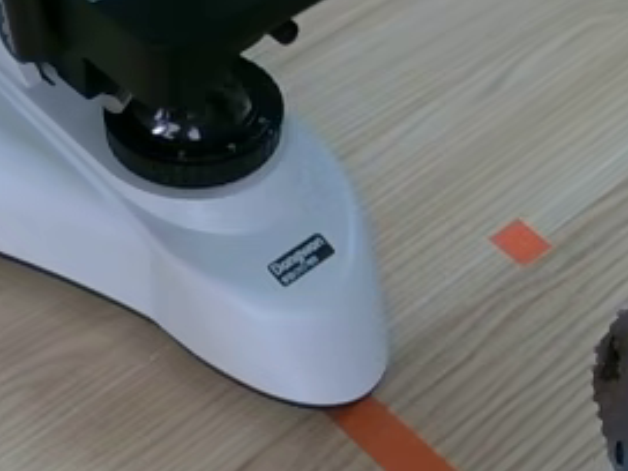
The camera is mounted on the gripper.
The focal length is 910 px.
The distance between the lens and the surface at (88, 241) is 0.330 m.
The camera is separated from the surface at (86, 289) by 0.356 m.
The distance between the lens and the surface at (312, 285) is 0.319 m.
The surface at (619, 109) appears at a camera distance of 0.476 m.
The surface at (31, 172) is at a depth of 0.334 m.
